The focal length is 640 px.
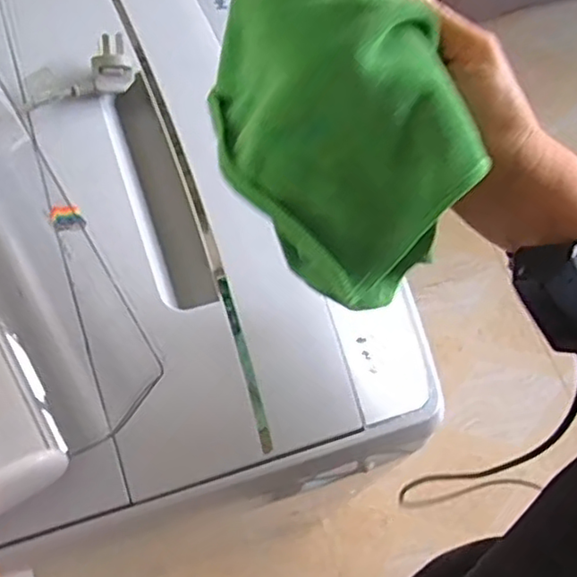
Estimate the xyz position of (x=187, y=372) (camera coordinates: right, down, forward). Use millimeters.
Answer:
(-80, 67, 487)

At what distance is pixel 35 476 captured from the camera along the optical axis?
15.26 inches

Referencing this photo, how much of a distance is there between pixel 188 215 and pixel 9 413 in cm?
21.5

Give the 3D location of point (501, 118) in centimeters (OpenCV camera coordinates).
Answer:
(11.2, -8.8, 36.0)

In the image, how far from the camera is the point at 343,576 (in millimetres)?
1261

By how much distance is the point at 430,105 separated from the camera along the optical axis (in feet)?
1.07

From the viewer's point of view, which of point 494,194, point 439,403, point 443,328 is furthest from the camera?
point 443,328

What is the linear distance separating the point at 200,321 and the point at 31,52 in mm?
309

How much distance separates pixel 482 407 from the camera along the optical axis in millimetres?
1485

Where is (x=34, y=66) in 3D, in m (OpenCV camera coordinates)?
(-0.234, -0.200, 0.588)

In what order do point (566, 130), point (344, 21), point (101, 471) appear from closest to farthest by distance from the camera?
1. point (344, 21)
2. point (101, 471)
3. point (566, 130)

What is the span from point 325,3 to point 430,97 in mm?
69

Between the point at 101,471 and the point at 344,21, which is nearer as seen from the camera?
the point at 344,21

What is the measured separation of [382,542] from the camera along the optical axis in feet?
4.27

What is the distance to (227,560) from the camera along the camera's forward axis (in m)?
1.29

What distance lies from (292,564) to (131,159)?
1.00 meters

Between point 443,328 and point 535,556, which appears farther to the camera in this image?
point 443,328

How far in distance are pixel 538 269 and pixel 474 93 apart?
0.326 ft

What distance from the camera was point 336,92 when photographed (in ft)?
1.07

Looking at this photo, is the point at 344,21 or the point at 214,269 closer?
the point at 344,21

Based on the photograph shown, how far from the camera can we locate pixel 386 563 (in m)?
1.28

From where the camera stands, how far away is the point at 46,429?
1.359 feet

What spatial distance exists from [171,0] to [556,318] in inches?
19.61
